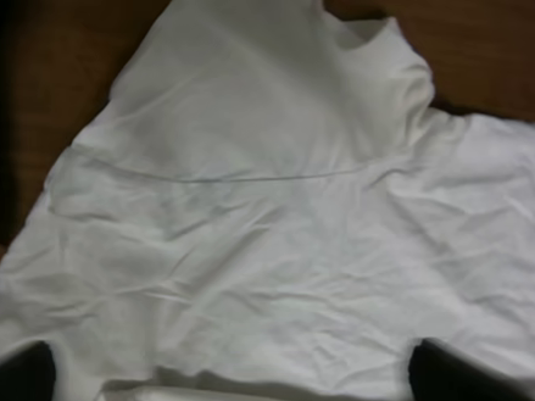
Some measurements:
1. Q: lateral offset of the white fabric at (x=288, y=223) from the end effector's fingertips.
Close to 3.5cm to the right.
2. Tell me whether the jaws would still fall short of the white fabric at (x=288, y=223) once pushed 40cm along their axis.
No
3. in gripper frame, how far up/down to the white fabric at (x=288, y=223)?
Shift 4.1cm down.
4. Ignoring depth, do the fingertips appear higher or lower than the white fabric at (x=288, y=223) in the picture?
In the picture, the fingertips appear lower than the white fabric at (x=288, y=223).
